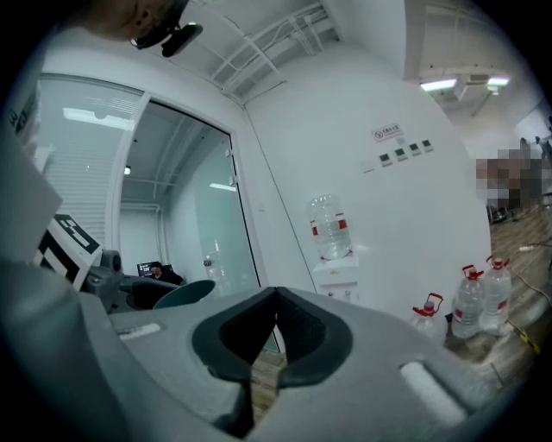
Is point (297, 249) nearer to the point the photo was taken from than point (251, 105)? Yes
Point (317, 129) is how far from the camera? 4 ft
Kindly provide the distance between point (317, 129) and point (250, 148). 3 ft
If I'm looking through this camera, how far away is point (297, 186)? 4 ft
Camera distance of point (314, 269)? 3 ft
